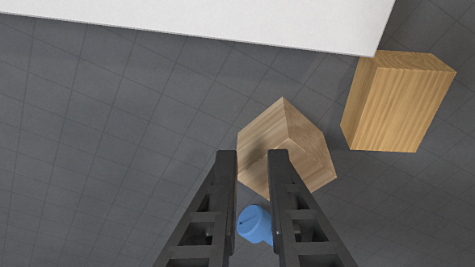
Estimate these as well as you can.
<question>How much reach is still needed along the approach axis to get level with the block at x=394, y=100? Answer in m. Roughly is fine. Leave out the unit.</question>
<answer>0.02</answer>
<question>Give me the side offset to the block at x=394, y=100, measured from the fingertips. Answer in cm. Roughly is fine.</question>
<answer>6 to the right</answer>
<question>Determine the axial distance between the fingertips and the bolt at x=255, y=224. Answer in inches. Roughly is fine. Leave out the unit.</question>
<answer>1</answer>
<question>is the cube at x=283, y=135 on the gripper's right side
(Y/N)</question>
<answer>Y</answer>
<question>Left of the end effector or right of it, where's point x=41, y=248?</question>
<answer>left</answer>
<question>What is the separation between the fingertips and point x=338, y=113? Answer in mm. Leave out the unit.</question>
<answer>65</answer>
